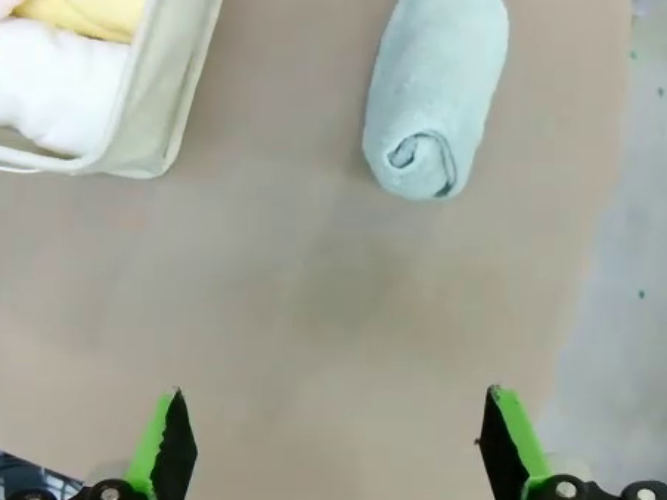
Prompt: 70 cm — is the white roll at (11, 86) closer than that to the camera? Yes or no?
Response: yes

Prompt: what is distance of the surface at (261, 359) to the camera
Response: 42.3 cm

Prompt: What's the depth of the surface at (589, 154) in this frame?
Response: 42.3 cm

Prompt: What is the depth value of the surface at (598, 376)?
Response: 143.0 cm

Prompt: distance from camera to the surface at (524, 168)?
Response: 42.0 cm

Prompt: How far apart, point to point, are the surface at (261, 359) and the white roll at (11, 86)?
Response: 27.9 cm

